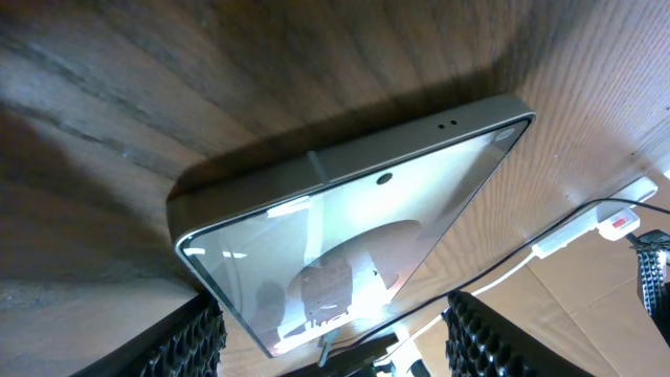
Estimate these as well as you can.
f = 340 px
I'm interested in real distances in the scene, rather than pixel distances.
What's the as-the-crow-flies distance from point x=579, y=49 to point x=264, y=278? Reply in plain English.
The distance is about 3.8 inches.
Give me the depth of point x=292, y=126. Reply in plain English.
Point x=292, y=126 sits about 2.1 inches away.
Point x=287, y=329 and point x=571, y=170: which one is nearer to the camera? Reply in plain English.
Point x=287, y=329 is closer to the camera.
Estimate, in the real 3D scene, the distance from point x=571, y=170 to point x=143, y=270. Reply in plain English.
Somewhere around 9.3 inches.
